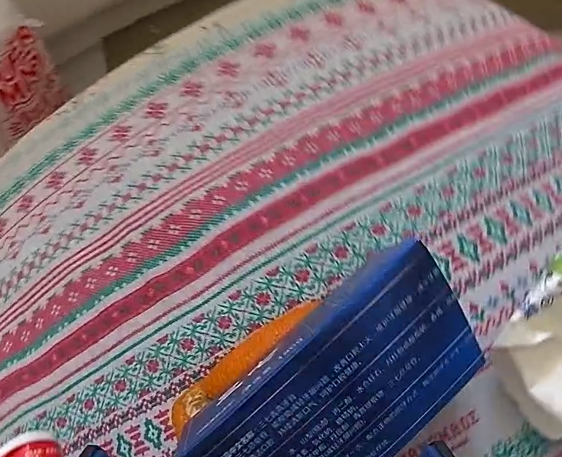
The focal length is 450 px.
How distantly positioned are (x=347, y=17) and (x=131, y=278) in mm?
239

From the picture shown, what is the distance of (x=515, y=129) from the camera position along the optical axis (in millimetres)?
235

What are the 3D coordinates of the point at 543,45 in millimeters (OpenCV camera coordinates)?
(187, -145, 269)

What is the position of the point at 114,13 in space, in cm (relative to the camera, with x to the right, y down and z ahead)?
(-31.7, -44.6, 78.1)

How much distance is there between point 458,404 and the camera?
17.4 cm

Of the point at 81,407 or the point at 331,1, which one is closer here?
the point at 81,407

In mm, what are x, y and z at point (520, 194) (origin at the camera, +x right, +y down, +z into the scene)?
(125, -24, 214)

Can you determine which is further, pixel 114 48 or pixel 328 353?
pixel 114 48

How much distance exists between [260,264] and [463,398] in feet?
0.382

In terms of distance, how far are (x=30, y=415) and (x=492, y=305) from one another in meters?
0.254

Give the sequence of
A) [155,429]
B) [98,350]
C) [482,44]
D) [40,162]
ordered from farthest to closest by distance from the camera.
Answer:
[40,162]
[482,44]
[98,350]
[155,429]

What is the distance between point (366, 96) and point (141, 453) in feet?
0.775

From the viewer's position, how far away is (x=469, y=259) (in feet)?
0.668

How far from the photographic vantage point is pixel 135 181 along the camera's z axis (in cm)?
27.1

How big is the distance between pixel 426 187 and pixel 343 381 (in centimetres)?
13.1

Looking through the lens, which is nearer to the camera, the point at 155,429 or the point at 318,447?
the point at 318,447

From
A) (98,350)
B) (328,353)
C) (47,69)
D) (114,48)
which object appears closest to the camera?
(328,353)

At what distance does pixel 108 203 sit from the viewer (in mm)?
269

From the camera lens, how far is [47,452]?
6.34 inches

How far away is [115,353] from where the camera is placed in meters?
0.220

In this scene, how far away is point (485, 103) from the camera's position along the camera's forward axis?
0.247 m

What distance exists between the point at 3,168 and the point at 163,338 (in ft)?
0.746

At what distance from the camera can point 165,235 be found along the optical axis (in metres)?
0.247
